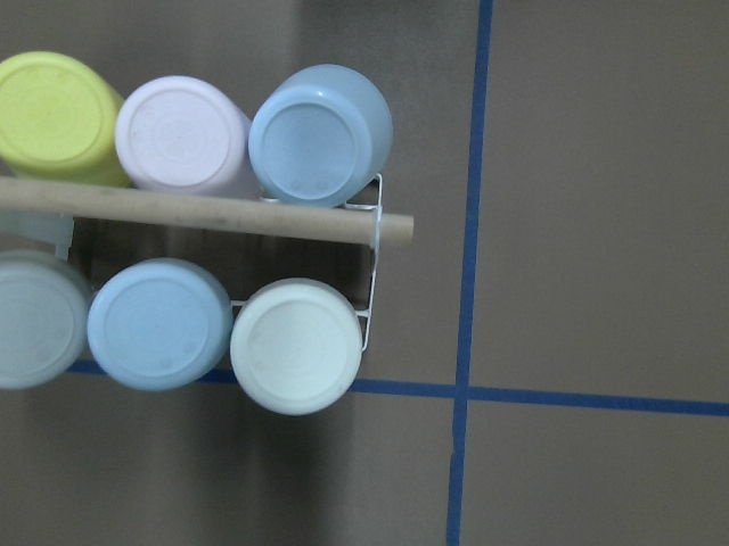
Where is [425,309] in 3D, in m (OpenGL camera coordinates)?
(0.044, -0.029, -0.390)

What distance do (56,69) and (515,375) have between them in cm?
33.7

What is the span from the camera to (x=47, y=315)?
9.34 inches

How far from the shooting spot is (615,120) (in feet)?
1.327

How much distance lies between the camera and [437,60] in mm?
406

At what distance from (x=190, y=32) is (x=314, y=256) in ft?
0.652

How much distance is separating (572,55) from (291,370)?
33.7 cm

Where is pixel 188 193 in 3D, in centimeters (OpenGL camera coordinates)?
(-8.0, 3.5, -23.7)

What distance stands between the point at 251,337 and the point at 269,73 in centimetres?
25.2

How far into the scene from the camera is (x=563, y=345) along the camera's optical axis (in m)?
0.390

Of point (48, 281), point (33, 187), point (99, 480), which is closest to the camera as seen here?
point (33, 187)

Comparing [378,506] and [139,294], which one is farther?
[378,506]

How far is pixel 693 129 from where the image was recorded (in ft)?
1.328

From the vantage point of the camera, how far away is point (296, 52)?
404 mm

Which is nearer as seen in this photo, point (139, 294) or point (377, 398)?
point (139, 294)

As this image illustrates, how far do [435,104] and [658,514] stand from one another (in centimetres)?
34.5

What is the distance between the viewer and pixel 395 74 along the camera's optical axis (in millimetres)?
405

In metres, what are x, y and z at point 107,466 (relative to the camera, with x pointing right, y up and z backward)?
(-0.185, -0.141, -0.378)

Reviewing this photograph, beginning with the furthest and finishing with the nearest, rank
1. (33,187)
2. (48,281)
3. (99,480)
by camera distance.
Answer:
(99,480) → (48,281) → (33,187)

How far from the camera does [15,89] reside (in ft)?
0.765

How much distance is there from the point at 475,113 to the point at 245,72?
0.586 ft

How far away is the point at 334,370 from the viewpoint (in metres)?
0.231

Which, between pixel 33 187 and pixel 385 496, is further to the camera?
pixel 385 496
